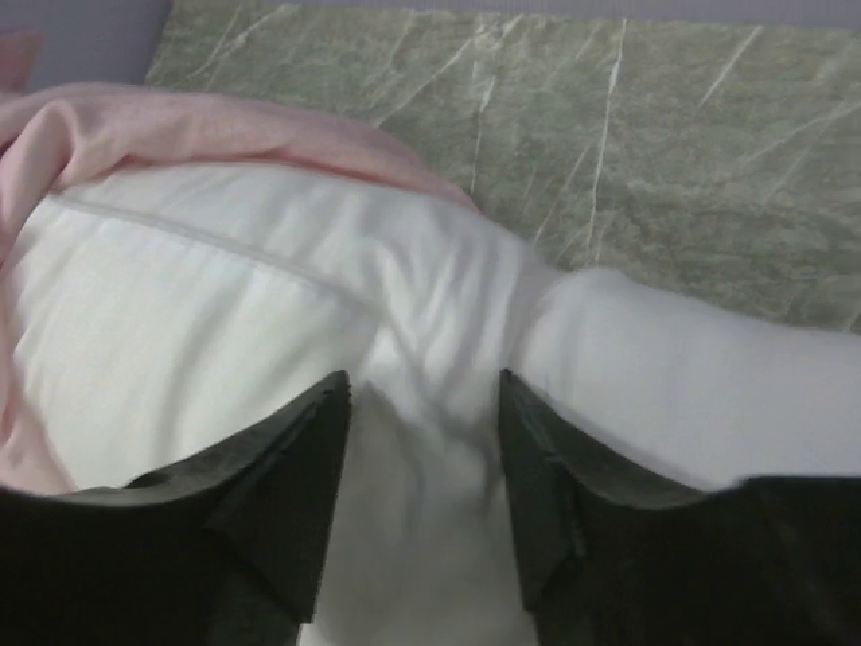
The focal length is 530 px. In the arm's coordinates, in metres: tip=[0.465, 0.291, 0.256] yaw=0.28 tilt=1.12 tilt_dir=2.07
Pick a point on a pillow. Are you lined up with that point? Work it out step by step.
Pillow: pixel (202, 298)
Going straight down, the gripper lands at: (434, 387)
Offset right in the picture ≈ -0.077 m
Offset up in the picture ≈ 0.030 m
Picture right, in the arm's axes = (cos(yaw), sin(yaw)) = (cos(0.28), sin(0.28)) = (0.961, 0.276)
Picture up, in the arm's axes = (-sin(yaw), cos(yaw)) = (-0.276, 0.961)
Move = offset right · picture right + offset up · picture up = -0.077 · (0.961, 0.276) + 0.030 · (-0.276, 0.961) = (-0.082, 0.008) m
Goal = tip + move = (0.465, 0.291) + (-0.082, 0.008) = (0.383, 0.299) m
Length of the move = √((-0.082)² + 0.008²) = 0.082 m
Lined up (within 0.02 m)? 0.082 ≥ 0.02, so no
